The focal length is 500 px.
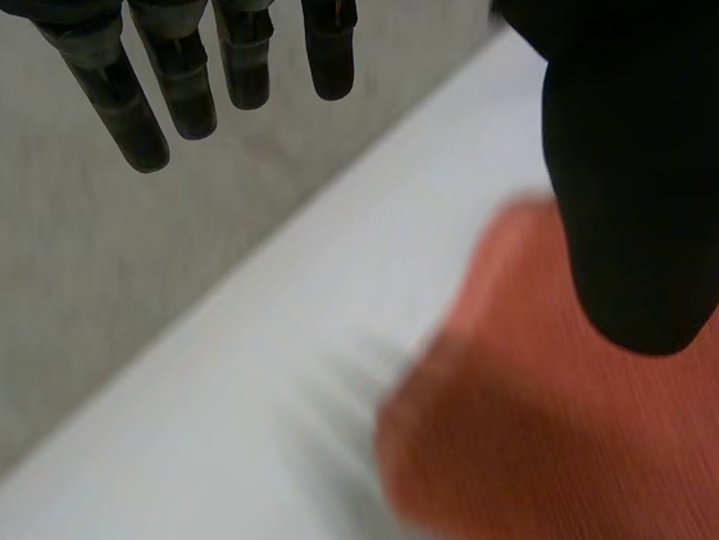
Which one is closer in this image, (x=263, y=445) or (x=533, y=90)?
(x=263, y=445)

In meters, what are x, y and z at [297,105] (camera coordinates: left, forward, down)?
(0.084, 0.687, -0.223)

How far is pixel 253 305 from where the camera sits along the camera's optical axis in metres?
0.535

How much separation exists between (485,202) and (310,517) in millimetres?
272

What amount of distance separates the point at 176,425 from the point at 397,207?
0.290 metres

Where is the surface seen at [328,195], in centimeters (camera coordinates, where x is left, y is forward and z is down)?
(4.2, 68.6, -10.1)

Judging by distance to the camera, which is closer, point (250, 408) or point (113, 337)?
point (250, 408)

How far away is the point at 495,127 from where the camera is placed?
521 mm

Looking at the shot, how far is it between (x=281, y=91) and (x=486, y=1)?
14.85 inches

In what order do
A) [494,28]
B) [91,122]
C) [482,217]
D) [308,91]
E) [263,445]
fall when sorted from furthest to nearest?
[494,28]
[308,91]
[91,122]
[482,217]
[263,445]

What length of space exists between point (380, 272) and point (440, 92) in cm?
44.3

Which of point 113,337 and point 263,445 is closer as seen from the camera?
point 263,445

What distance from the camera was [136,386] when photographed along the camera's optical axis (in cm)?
56.0

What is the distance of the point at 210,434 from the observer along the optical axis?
15.00 inches

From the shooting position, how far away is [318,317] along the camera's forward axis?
42.5cm

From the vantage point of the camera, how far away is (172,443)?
40.5 cm

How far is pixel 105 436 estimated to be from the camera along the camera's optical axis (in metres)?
0.500

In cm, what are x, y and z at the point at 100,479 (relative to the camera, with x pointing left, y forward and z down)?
(23.0, 43.3, 18.6)

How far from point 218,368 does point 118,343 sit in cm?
23.9

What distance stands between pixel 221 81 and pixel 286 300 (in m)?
0.317

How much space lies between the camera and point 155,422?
1.495 feet

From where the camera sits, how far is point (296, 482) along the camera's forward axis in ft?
0.943

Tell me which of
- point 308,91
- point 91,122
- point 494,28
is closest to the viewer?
point 91,122
